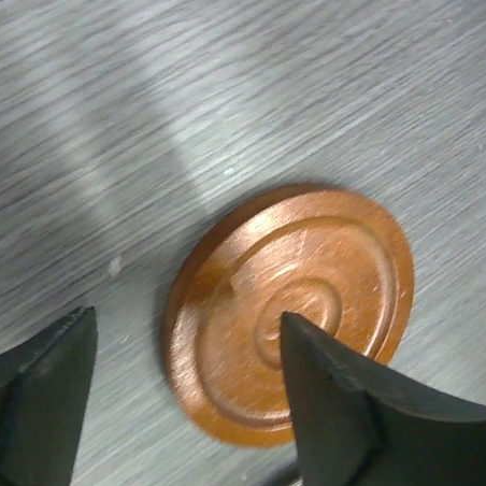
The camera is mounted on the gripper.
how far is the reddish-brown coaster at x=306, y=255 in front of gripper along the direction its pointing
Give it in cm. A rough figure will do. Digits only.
3
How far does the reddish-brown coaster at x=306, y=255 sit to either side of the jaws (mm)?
44 right
